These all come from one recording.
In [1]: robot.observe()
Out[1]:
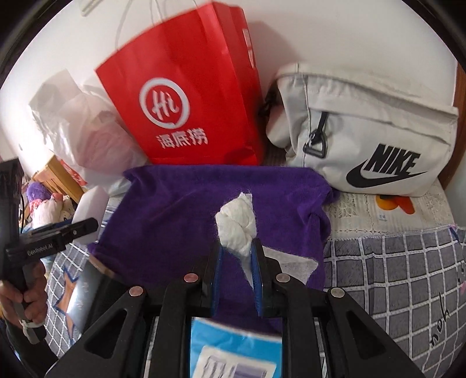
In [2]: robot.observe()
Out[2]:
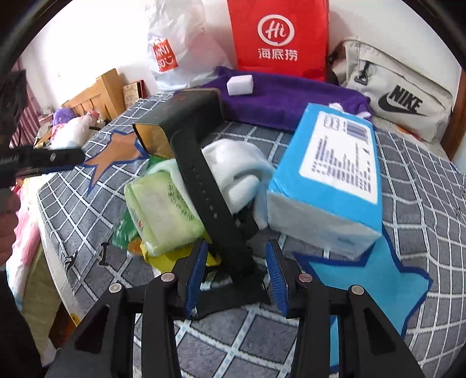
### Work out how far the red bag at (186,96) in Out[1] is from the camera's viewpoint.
The depth of the red bag at (186,96) in Out[1] is 20.2 cm.

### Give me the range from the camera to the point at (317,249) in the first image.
The point at (317,249) in the first image lies at roughly 17.2 cm from the camera.

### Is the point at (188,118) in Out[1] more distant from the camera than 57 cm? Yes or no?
No

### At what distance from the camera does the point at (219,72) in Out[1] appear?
The image puts the point at (219,72) in Out[1] at a depth of 17.2 cm.

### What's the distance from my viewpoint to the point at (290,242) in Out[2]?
The distance between the lens and the point at (290,242) in Out[2] is 14.7 cm.

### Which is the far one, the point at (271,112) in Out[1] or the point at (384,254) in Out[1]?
Of the two, the point at (271,112) in Out[1] and the point at (384,254) in Out[1], the farther is the point at (271,112) in Out[1].

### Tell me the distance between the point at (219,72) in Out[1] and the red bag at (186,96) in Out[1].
The direct distance between the point at (219,72) in Out[1] and the red bag at (186,96) in Out[1] works out to 5.6 cm.

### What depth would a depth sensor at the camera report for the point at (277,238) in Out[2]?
Looking through the camera, the point at (277,238) in Out[2] is about 15.1 cm away.

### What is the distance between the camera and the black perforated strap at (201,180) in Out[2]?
The image puts the black perforated strap at (201,180) in Out[2] at a depth of 12.2 cm.

